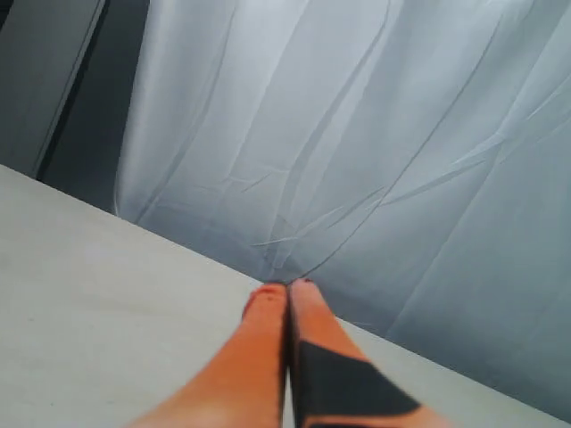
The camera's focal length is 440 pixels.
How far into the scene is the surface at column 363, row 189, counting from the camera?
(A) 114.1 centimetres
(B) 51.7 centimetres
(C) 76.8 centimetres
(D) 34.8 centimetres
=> C
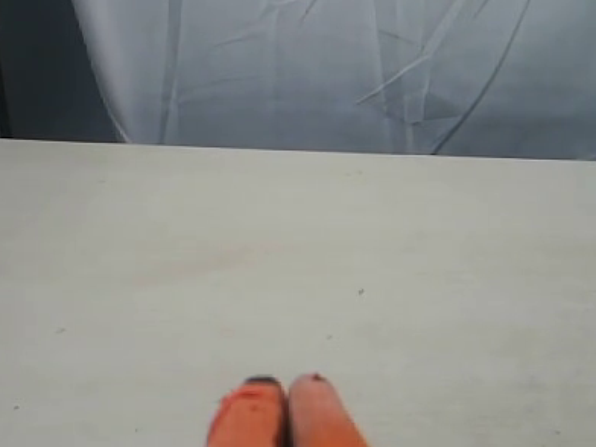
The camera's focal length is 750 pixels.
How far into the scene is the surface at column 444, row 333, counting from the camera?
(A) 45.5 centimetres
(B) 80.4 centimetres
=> A
